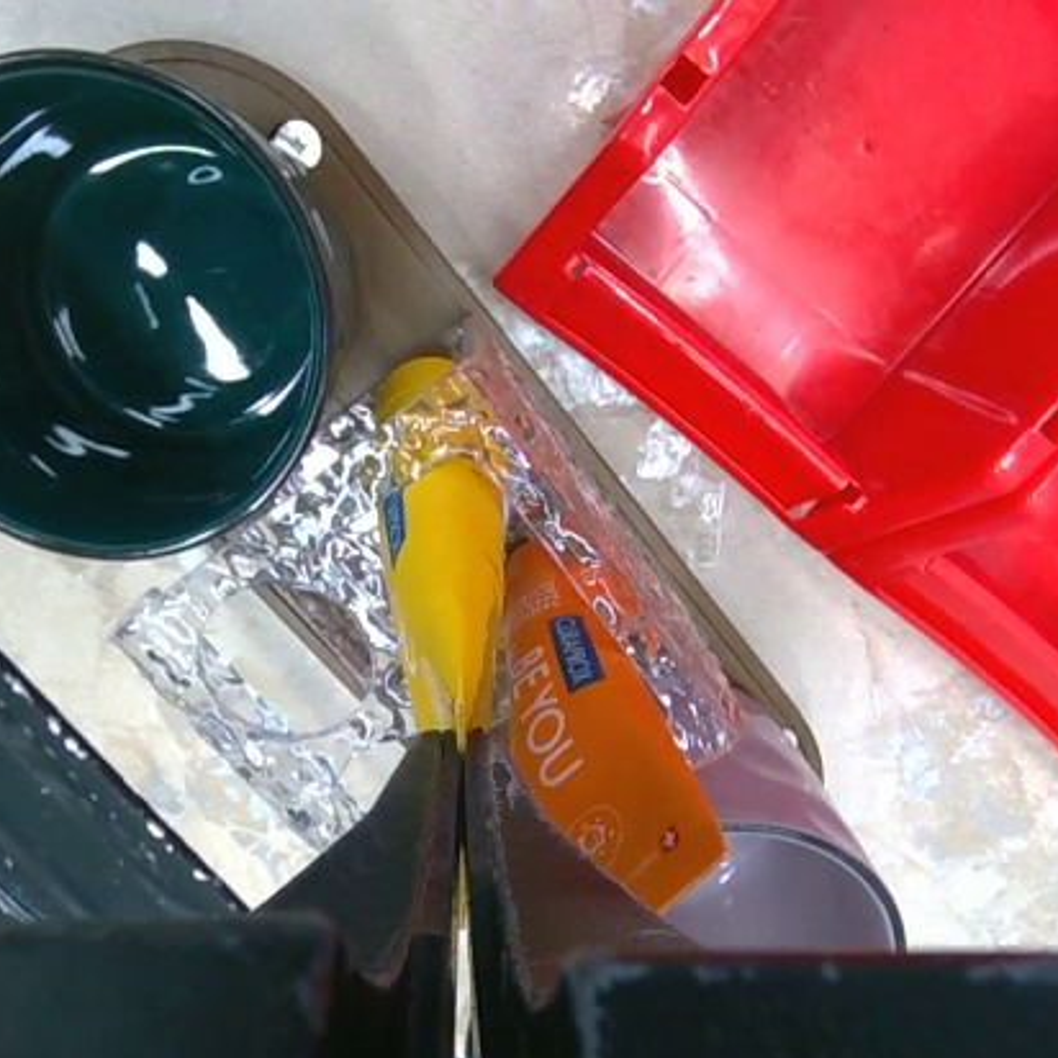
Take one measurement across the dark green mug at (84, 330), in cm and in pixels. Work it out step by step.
Real size: about 8.7 cm
Edges: (84, 55), (84, 555)
Apparent size = 555 - 55 = 500 px
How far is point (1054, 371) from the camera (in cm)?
22.7
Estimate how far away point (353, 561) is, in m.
0.202
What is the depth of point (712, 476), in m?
0.307
